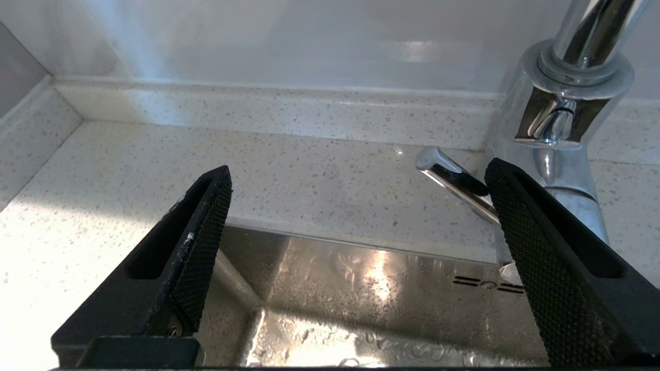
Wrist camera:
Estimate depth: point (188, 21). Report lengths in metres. About 0.259 m.
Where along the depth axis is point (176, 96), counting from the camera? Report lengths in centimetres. Around 31.8 cm.
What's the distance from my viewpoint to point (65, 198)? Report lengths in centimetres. 30.6 cm, roughly.
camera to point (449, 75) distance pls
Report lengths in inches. About 10.1 in from the camera.
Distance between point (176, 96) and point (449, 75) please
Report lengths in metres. Close to 0.247 m.
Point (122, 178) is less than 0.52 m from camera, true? yes
